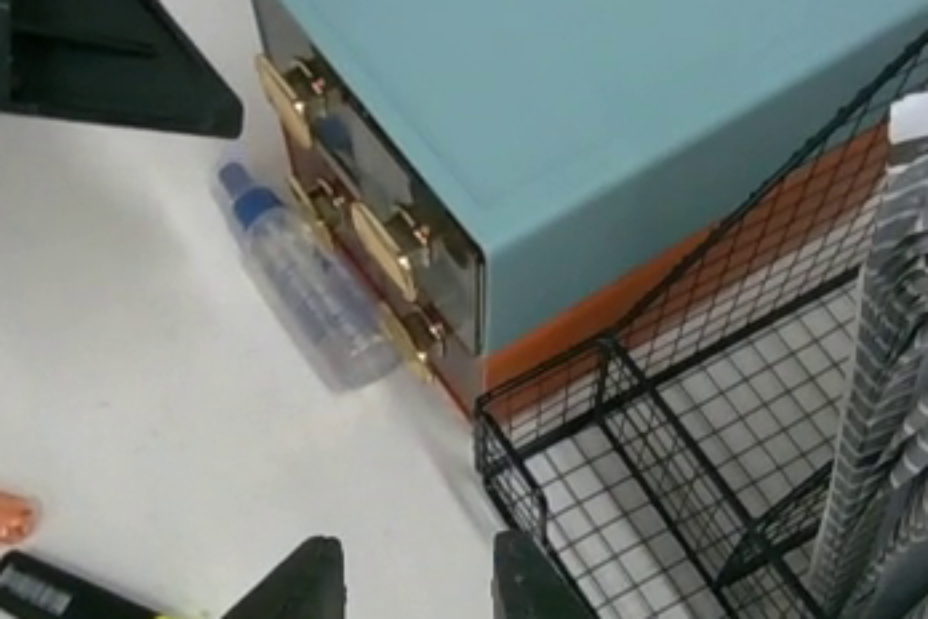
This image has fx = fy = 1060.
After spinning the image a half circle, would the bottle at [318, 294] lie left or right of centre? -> Right
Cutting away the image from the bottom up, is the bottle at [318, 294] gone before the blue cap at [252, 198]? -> Yes
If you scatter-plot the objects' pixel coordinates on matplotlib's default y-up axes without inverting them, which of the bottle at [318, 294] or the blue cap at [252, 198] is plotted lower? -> The blue cap
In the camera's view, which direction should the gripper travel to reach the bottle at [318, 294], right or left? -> Left
